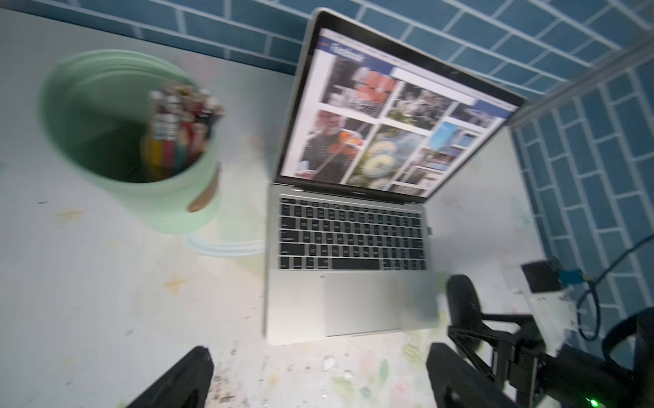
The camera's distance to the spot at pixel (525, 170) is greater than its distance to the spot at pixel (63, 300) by 39 centimeters.
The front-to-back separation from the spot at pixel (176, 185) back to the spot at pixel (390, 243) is 23 centimeters.
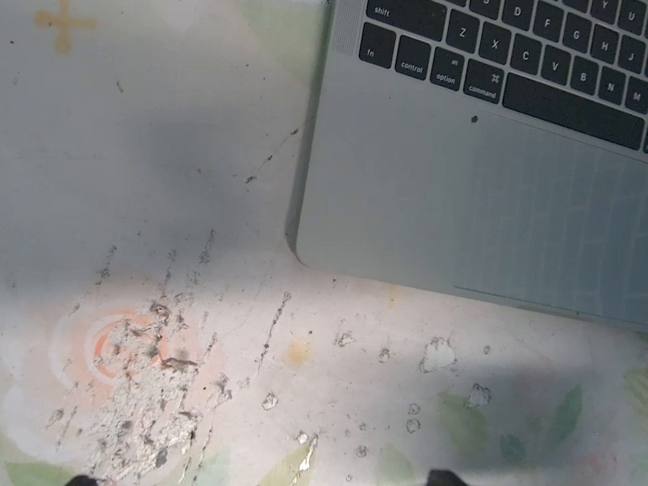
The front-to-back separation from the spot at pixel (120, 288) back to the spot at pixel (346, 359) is 4 centimeters.
